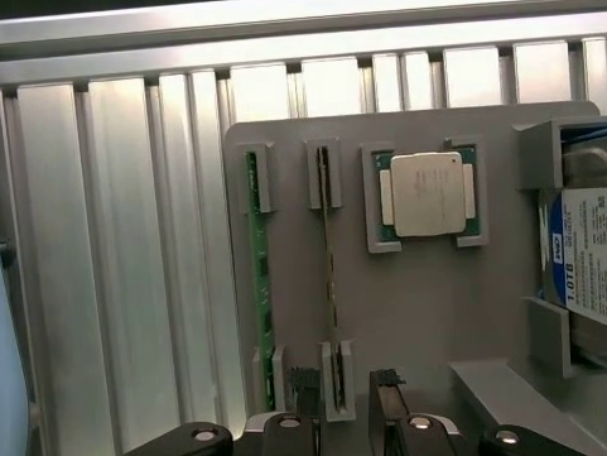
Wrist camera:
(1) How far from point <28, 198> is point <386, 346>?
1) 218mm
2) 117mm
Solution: 1
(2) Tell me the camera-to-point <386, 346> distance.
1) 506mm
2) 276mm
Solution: 2
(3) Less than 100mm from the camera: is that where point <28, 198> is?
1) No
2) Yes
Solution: 1
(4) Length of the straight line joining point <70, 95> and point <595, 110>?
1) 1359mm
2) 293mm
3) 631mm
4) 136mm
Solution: 2
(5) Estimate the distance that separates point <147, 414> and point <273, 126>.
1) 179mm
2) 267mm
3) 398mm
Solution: 1
